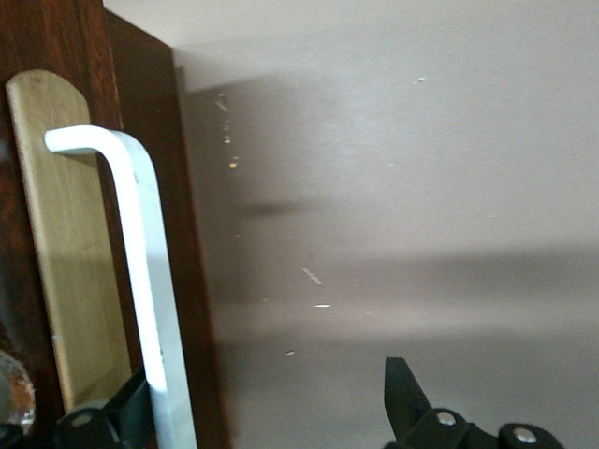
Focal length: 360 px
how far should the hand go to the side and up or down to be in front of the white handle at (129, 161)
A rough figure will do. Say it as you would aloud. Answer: Left: five centimetres, up: nine centimetres
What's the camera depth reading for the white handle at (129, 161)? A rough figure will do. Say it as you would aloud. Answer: Twelve centimetres
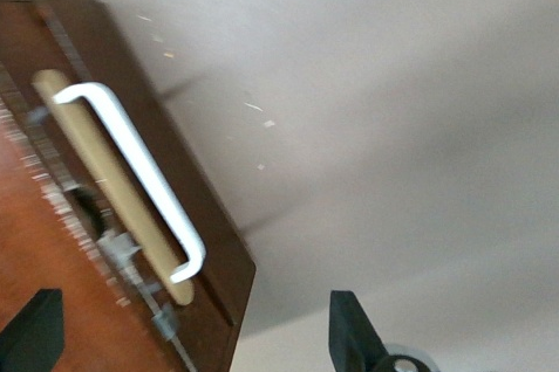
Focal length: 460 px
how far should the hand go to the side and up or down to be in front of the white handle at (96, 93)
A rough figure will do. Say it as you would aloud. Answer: Left: eight centimetres, up: seven centimetres
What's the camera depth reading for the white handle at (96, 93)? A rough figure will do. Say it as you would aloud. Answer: Thirty-two centimetres
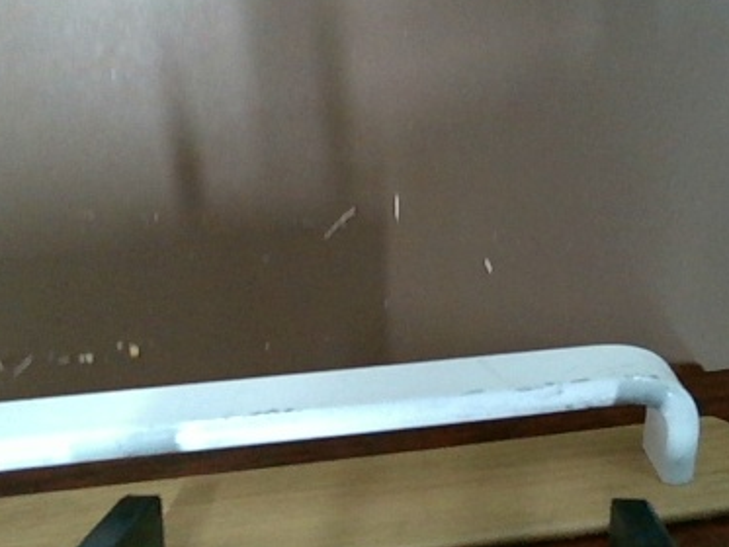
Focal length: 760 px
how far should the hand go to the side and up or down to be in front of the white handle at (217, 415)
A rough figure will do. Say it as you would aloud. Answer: Left: four centimetres, up: two centimetres
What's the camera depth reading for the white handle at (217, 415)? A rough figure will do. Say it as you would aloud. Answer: Sixteen centimetres
